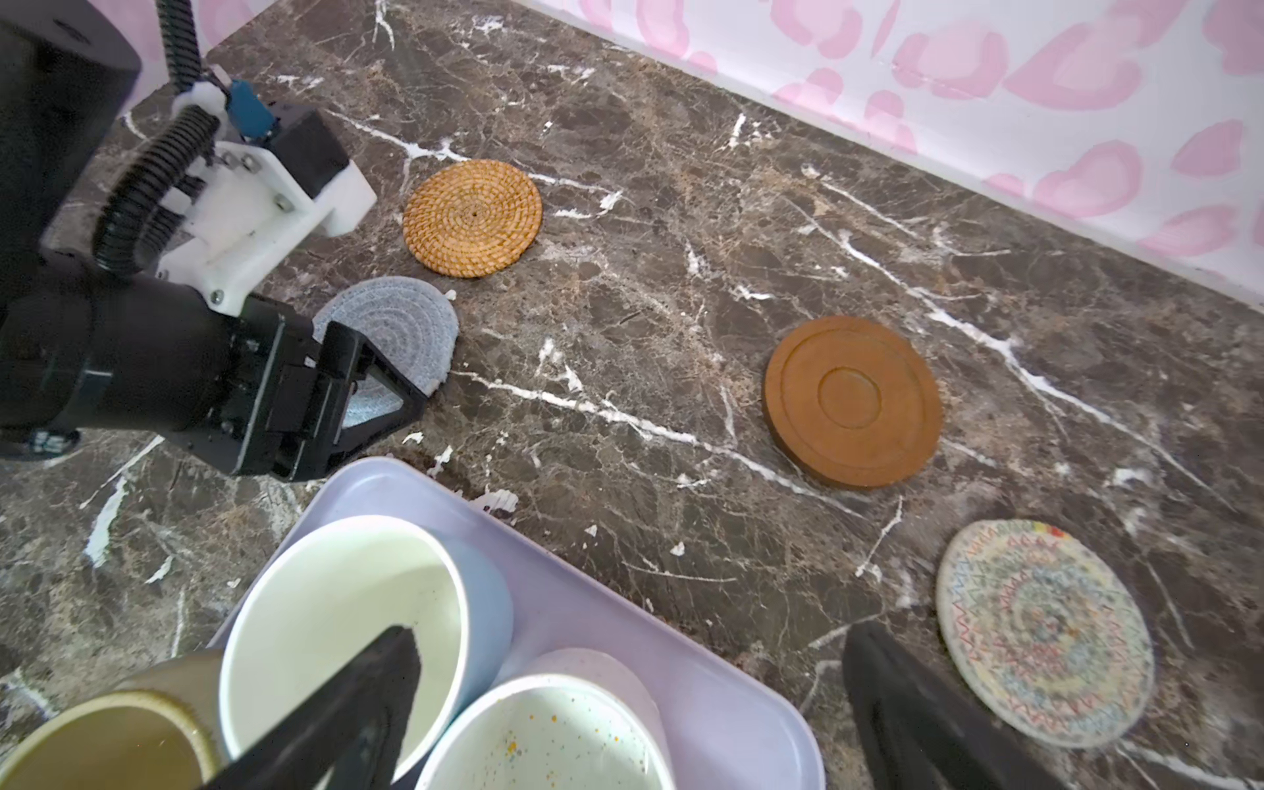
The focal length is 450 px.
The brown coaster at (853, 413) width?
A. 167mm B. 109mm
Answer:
B. 109mm
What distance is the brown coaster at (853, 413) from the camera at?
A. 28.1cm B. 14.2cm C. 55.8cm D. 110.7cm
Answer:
A. 28.1cm
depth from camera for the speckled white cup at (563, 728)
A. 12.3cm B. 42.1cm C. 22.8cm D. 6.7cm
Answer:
C. 22.8cm
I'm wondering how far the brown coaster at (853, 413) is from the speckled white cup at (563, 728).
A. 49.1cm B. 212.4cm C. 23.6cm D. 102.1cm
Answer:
C. 23.6cm
